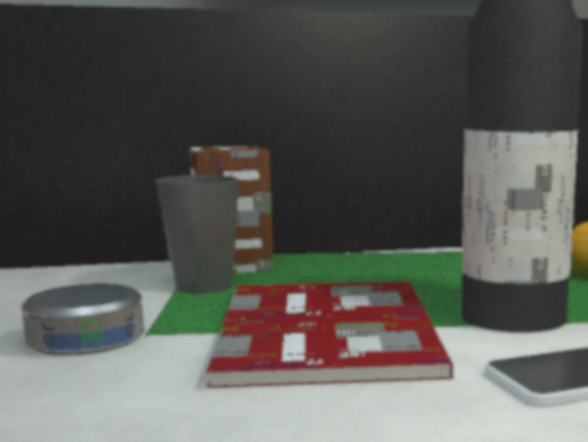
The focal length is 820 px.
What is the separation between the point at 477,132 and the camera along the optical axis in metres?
0.62

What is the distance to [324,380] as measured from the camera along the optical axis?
52.8 cm

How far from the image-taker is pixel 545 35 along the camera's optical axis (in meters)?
0.58

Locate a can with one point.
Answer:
(83, 318)

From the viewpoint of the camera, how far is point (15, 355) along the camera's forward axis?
613 millimetres

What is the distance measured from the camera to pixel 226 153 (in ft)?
2.73

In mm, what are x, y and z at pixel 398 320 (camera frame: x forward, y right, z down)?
(626, 81, 77)

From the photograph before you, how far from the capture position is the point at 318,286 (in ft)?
2.43

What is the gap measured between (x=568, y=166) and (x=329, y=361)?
24.1 cm

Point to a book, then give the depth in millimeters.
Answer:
(326,336), 591 millimeters

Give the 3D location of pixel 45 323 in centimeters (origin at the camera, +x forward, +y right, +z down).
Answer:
(60.3, -17.4, 7.4)

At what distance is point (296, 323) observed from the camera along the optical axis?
0.63 m

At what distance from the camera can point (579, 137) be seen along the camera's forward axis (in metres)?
1.22
